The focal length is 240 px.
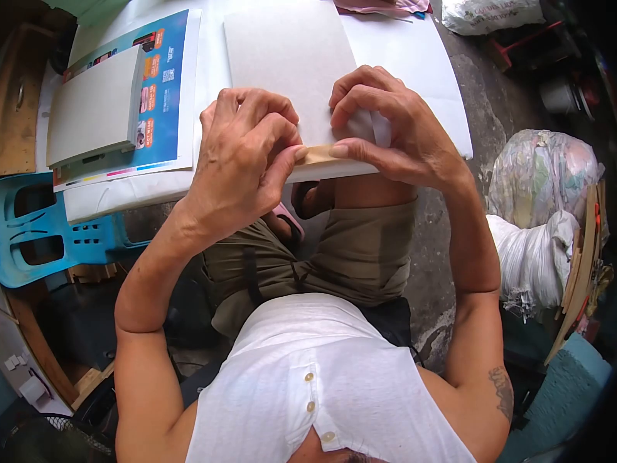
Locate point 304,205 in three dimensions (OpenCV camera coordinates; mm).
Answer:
(-10, -77, 686)

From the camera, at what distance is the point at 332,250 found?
443mm

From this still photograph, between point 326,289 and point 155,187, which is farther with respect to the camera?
point 326,289

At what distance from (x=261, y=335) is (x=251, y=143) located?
0.312m

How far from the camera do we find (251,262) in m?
0.455

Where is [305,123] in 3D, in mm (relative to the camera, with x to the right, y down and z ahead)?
(-1, -108, 222)

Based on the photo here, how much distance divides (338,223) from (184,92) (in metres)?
0.320

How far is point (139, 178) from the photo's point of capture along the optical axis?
223 millimetres

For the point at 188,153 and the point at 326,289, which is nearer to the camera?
the point at 188,153

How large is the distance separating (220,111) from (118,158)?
168 mm

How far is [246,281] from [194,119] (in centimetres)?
33.1

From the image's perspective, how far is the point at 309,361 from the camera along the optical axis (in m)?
0.259

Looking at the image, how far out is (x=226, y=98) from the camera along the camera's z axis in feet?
0.570

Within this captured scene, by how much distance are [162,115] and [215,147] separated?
12.2cm

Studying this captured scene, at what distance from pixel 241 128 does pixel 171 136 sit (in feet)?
0.363

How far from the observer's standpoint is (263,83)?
0.690ft

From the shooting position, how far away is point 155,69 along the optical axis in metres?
0.196

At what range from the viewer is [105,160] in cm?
21.3

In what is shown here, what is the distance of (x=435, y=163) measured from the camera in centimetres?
17.7

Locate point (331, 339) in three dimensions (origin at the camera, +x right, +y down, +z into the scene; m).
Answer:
(0.038, 0.159, 0.326)
